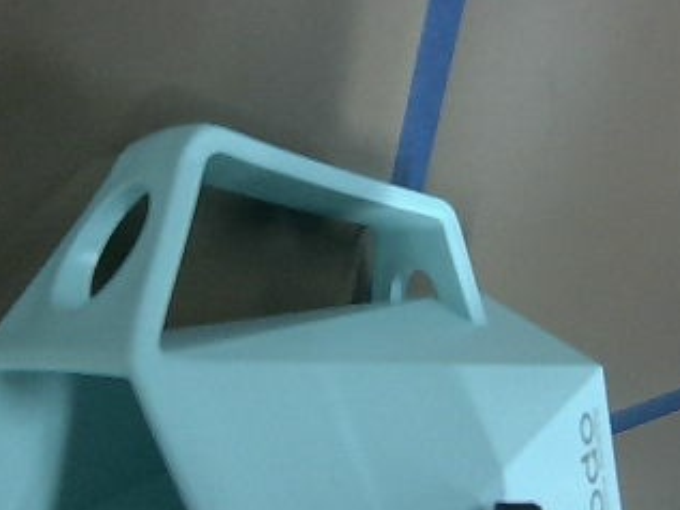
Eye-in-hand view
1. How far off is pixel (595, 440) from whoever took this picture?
Around 8 in
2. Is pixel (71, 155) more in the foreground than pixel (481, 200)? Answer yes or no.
Yes
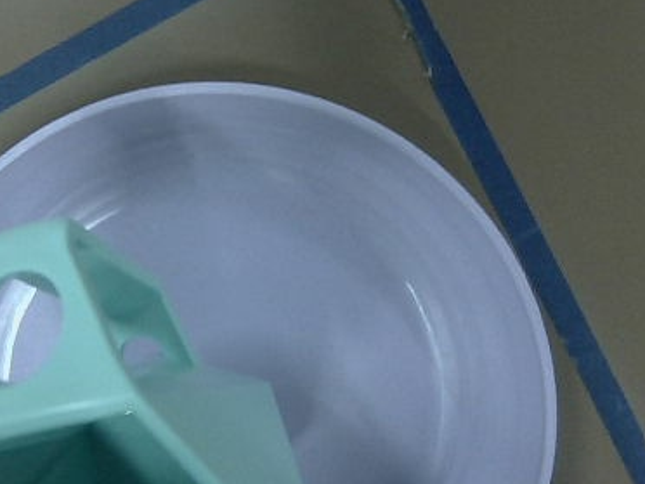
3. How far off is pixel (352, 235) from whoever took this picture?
Around 10 in
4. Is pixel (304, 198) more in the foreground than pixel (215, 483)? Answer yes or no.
No
